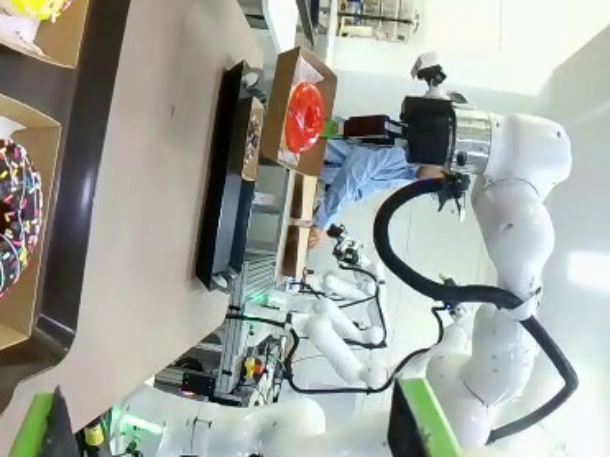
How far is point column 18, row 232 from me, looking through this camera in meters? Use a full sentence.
Relative to the camera, point column 18, row 232 sits at a depth of 0.32 meters.
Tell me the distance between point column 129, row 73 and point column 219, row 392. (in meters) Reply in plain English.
Straight-line distance, point column 129, row 73 to point column 219, row 392: 2.28 meters.
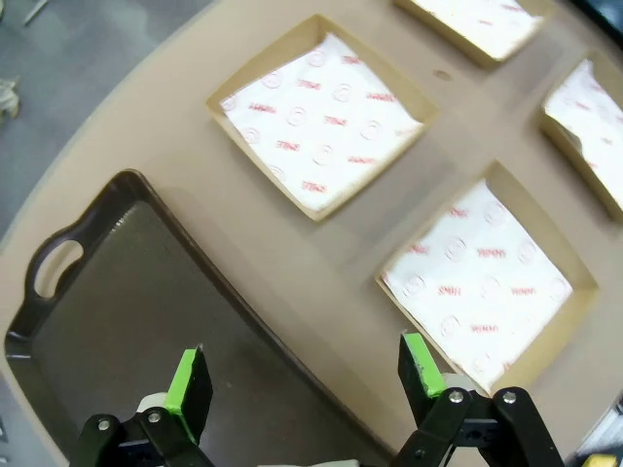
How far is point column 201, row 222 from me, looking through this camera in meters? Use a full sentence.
Relative to the camera, point column 201, row 222 sits at a depth of 0.29 meters.
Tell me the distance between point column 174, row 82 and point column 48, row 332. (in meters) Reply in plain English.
Straight-line distance, point column 174, row 82 to point column 48, row 332: 0.30 meters.
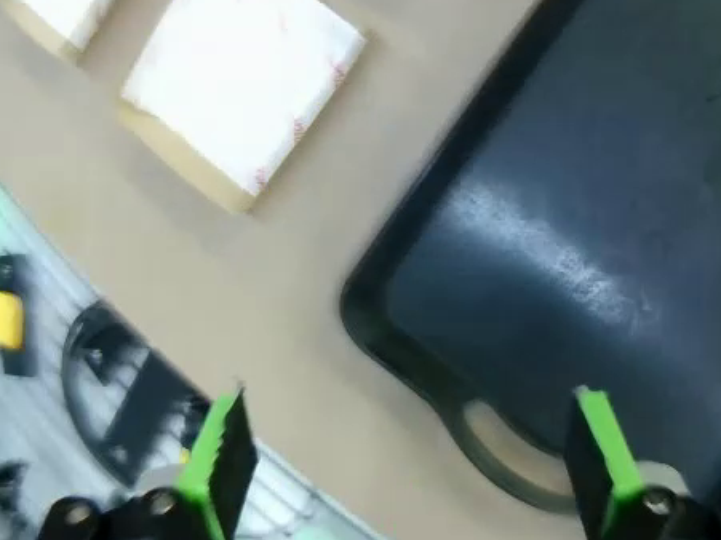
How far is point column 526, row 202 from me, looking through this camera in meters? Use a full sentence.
Relative to the camera, point column 526, row 202 sits at a depth of 0.33 meters.
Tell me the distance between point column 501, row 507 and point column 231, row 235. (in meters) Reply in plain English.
Straight-line distance, point column 501, row 507 to point column 231, row 235: 0.25 meters.
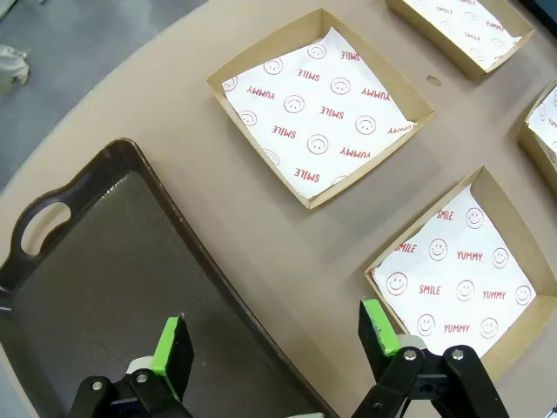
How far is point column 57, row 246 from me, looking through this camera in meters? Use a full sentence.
Relative to the camera, point column 57, row 246 sits at a depth of 0.27 meters.
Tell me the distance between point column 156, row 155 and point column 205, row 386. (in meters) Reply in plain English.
Straight-line distance, point column 156, row 155 to point column 205, row 386: 0.21 meters.
